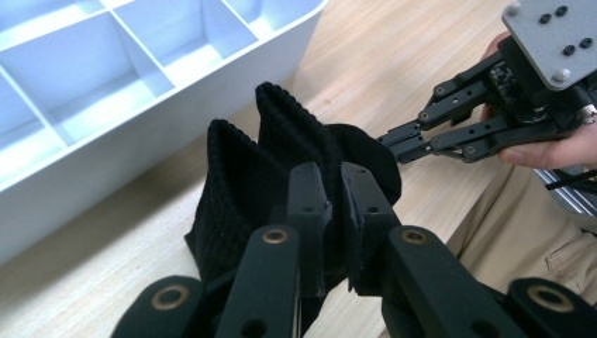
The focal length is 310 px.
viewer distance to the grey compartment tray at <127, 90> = 0.216m
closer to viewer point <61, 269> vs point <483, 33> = point <61, 269>
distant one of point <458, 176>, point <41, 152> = point <458, 176>
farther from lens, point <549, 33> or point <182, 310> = point <549, 33>
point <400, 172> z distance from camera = 0.258m
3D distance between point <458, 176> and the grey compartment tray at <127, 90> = 0.275m
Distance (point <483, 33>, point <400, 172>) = 0.227m
